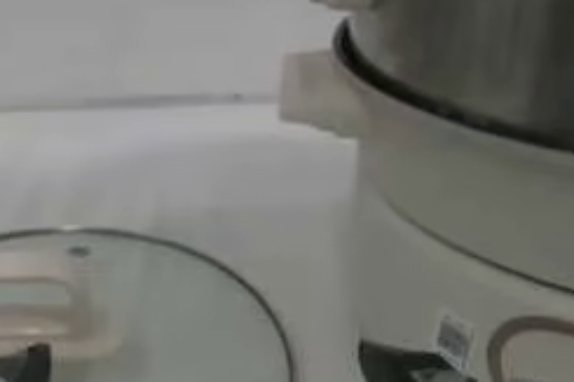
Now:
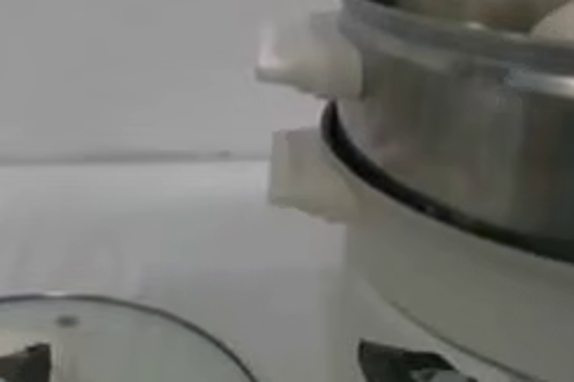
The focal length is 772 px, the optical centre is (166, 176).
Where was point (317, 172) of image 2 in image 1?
[327, 86]
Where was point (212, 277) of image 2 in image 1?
[224, 211]
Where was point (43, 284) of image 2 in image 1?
[56, 219]
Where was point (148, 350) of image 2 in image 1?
[161, 279]
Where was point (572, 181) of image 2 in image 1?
out of view
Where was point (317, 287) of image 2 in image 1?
[330, 219]
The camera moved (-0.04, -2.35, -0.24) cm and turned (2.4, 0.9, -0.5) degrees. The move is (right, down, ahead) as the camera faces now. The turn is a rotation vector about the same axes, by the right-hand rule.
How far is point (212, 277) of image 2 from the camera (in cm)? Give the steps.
Same point in image 1: (224, 211)
Lens distortion: small
Without the rotation = (224, 211) rotated by (-2.4, -0.9, 0.5) degrees = (212, 244)
Shift in y = 244 - 277 = -33 px
Pixels from centre = 244 - 176 = 68 px
Depth = (focal length * move down - pixels from centre * move ahead) / shift = (772 * (-2.35) - 68 * (-0.24)) / (-33) = (-1814.2 - (-16.32)) / (-33) = -1797.88 / (-33) = 54.5 cm
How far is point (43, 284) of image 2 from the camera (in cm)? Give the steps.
Same point in image 1: (56, 219)
Lens distortion: small
Without the rotation = (56, 219) rotated by (-2.4, -0.9, 0.5) degrees = (43, 251)
Shift in y = 251 - 284 = -33 px
Pixels from centre = 251 - 176 = 75 px
Depth = (focal length * move down - pixels from centre * move ahead) / shift = (772 * (-2.35) - 75 * (-0.24)) / (-33) = (-1814.2 - (-18)) / (-33) = -1796.2 / (-33) = 54.4 cm
